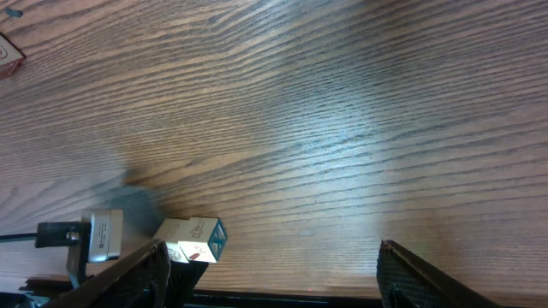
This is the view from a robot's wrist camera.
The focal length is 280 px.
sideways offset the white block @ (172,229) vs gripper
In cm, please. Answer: Looks like 9.5cm left.
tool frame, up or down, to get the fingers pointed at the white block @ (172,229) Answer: You'd move down.
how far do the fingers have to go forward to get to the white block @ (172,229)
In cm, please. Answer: It's 13.8cm.
